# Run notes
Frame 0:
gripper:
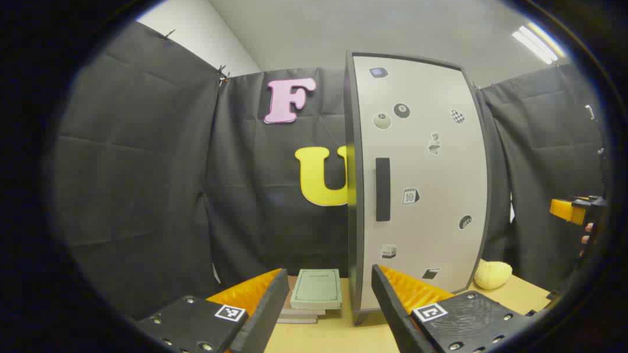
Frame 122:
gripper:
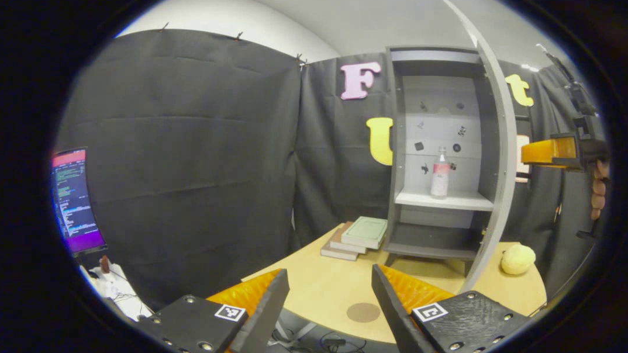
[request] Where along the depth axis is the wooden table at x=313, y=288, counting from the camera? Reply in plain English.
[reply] The wooden table at x=313, y=288 is at a depth of 23.6 inches.
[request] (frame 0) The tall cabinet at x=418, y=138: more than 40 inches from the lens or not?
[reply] no
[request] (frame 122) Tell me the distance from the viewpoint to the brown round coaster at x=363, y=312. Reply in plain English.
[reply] The brown round coaster at x=363, y=312 sits 17.3 inches from the camera.
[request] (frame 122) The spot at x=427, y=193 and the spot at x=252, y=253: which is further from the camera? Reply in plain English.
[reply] As for the spot at x=427, y=193 and the spot at x=252, y=253, the farther away is the spot at x=252, y=253.
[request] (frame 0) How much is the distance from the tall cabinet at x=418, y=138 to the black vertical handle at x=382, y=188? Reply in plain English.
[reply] The real-world distance between the tall cabinet at x=418, y=138 and the black vertical handle at x=382, y=188 is approximately 6.8 inches.
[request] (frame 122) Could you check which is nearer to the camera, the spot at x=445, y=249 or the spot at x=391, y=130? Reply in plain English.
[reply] Weighing the spot at x=445, y=249 against the spot at x=391, y=130 for camera distance, the nearer is the spot at x=445, y=249.
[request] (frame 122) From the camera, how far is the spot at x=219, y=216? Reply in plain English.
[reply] The spot at x=219, y=216 has a depth from the camera of 38.5 inches.
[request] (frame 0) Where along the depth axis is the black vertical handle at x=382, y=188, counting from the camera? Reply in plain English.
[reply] From where the picture was taken, the black vertical handle at x=382, y=188 is about 15.2 inches away.
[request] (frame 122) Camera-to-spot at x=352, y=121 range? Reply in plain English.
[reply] The depth of the spot at x=352, y=121 is 45.9 inches.
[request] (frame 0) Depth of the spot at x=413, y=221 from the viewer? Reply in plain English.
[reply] The camera's distance to the spot at x=413, y=221 comes out to 15.5 inches.
